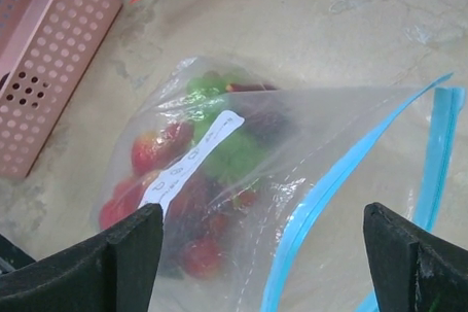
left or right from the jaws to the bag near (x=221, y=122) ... left
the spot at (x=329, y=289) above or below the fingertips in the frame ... below
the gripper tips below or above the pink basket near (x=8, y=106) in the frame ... below
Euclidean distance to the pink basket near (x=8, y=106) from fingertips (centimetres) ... 43.7
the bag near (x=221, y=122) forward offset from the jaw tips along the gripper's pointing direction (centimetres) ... 11.9
